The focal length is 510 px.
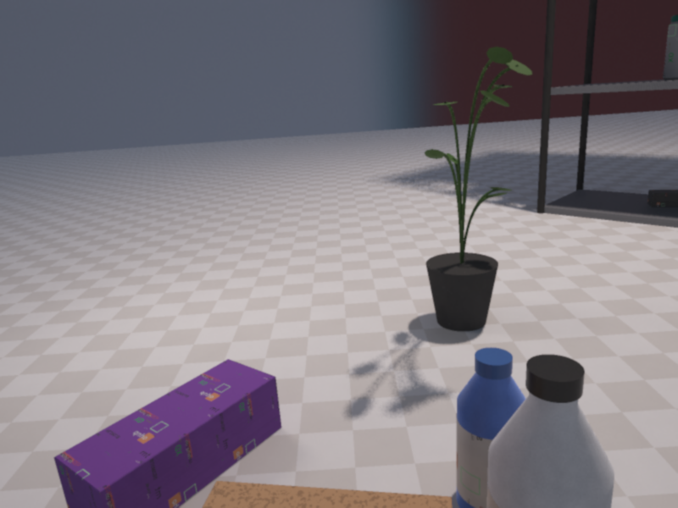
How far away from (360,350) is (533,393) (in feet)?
1.56

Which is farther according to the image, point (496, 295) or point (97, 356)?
point (496, 295)

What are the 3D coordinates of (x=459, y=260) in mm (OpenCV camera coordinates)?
(188, 10, 803)

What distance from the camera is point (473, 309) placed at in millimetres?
767

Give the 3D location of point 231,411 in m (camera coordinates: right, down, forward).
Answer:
(-0.108, 0.159, 0.520)

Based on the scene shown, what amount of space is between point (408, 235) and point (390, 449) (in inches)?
32.33

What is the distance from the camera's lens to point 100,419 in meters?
0.63

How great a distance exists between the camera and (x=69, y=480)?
450 millimetres

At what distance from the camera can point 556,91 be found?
1.33 metres

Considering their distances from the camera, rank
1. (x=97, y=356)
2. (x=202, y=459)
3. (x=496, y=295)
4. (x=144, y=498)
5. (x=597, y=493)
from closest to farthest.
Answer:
(x=597, y=493), (x=144, y=498), (x=202, y=459), (x=97, y=356), (x=496, y=295)

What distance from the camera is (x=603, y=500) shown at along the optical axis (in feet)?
0.91

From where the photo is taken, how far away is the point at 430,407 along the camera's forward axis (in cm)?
60.5

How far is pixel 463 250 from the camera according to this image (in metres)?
0.78

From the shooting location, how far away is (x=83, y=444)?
1.555 feet

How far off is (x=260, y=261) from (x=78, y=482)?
0.78 metres

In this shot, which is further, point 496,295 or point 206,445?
point 496,295

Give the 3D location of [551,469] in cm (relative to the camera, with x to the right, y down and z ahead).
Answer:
(11.4, 11.6, 27.7)

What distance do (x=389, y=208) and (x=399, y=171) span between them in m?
0.76

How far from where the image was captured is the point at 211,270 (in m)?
1.15

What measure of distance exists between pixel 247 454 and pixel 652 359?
52.8 centimetres

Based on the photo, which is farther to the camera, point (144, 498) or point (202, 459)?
point (202, 459)

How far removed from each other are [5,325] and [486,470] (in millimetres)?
883

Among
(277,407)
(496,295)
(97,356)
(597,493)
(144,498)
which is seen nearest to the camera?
(597,493)
